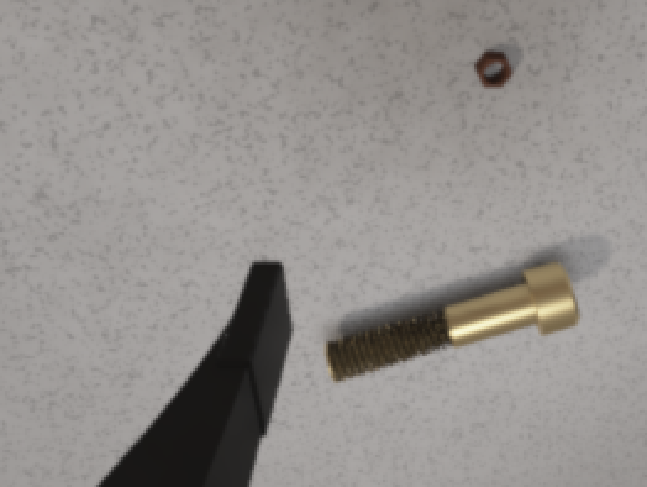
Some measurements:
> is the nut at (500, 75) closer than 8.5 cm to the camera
no
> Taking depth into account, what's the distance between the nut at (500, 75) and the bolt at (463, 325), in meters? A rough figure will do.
0.10 m or so.
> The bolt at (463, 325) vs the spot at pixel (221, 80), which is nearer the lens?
It's the spot at pixel (221, 80).
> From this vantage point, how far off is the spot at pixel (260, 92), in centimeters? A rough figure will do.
Its depth is about 20 cm.
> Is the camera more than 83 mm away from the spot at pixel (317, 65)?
yes
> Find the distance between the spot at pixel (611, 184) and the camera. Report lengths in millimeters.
The spot at pixel (611, 184) sits about 231 mm away.
